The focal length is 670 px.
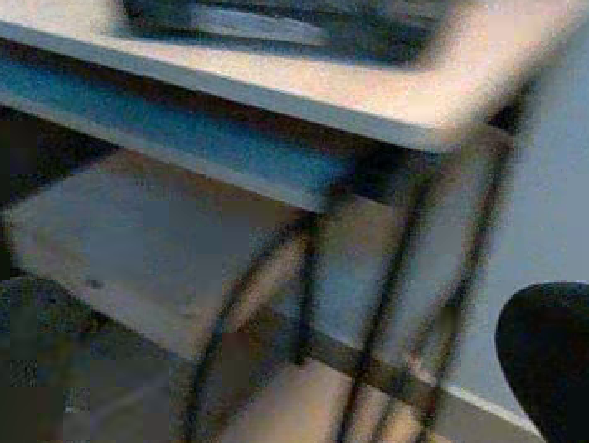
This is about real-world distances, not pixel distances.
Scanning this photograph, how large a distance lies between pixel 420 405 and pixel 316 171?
707mm

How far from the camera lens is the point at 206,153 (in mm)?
395

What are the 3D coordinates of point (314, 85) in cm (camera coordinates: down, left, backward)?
(-7.0, -1.0, -35.2)

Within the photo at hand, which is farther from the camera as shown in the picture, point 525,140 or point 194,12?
point 525,140

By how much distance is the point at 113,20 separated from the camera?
426 mm

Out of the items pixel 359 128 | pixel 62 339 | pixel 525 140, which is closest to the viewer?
pixel 62 339

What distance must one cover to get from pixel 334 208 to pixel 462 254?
1.608 feet

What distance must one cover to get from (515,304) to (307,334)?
89.0 cm

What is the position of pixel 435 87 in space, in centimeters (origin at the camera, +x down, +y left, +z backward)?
(-7.0, -7.3, -35.7)

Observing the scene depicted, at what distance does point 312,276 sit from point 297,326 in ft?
0.282

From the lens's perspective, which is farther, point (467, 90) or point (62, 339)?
point (467, 90)

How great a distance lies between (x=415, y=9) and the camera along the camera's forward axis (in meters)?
0.362

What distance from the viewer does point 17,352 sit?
76 millimetres

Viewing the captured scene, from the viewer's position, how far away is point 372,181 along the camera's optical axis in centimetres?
40.6

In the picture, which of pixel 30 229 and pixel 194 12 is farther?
pixel 30 229

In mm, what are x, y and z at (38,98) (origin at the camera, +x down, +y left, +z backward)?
(-87, 182, -467)

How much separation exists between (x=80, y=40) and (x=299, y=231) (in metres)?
0.456

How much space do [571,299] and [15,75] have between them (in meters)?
0.488

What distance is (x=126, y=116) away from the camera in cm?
43.1

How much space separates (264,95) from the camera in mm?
351

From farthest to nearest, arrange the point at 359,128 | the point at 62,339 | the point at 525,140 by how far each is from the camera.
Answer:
1. the point at 525,140
2. the point at 359,128
3. the point at 62,339

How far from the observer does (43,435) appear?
0.084 metres

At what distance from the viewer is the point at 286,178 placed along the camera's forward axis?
38.4 centimetres
